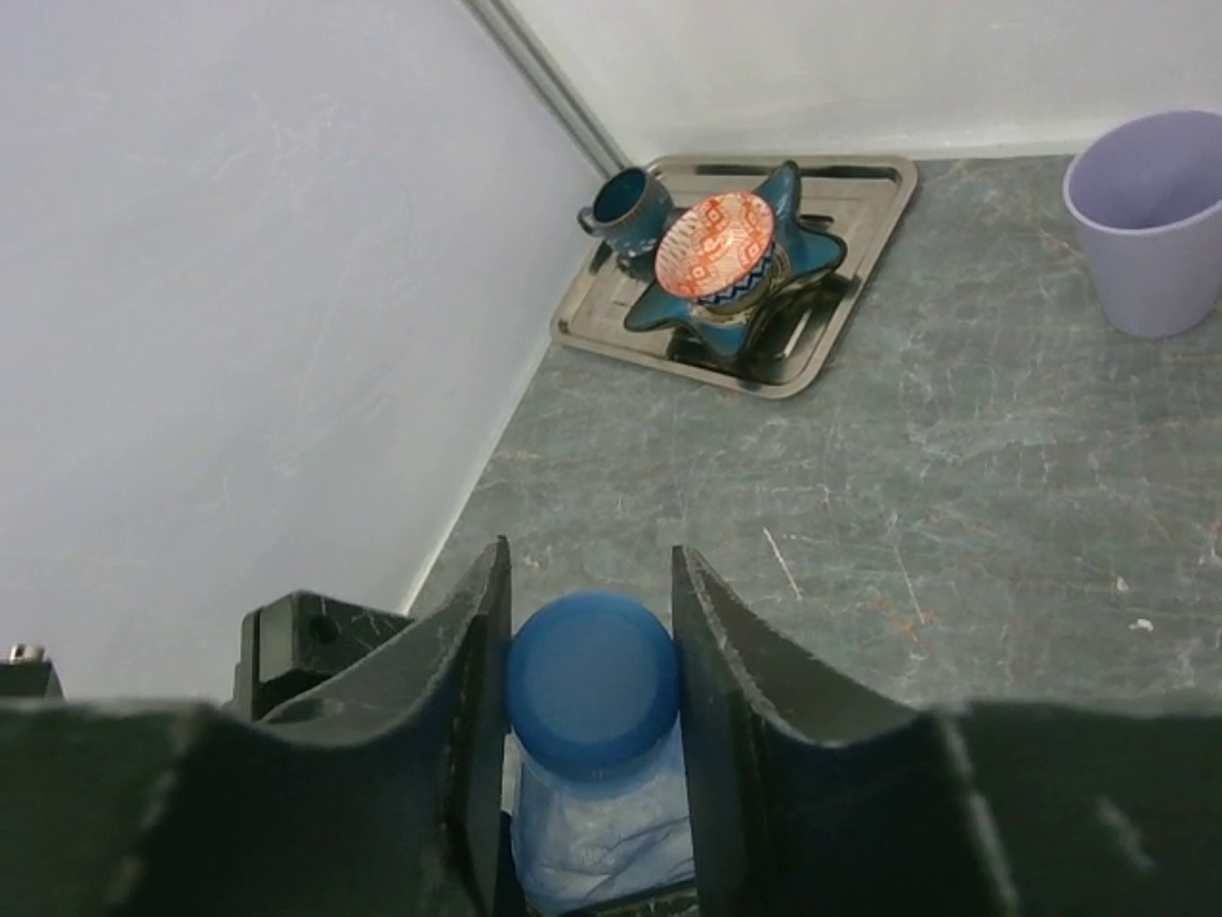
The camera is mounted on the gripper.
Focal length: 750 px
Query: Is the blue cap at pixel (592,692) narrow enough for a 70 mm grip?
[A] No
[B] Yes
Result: B
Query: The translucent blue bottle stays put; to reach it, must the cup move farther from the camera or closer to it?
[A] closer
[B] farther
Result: A
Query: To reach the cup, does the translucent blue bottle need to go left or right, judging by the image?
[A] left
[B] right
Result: B
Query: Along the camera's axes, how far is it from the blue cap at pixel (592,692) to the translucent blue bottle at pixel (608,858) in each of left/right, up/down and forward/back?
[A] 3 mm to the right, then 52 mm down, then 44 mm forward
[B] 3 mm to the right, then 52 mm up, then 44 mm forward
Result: A
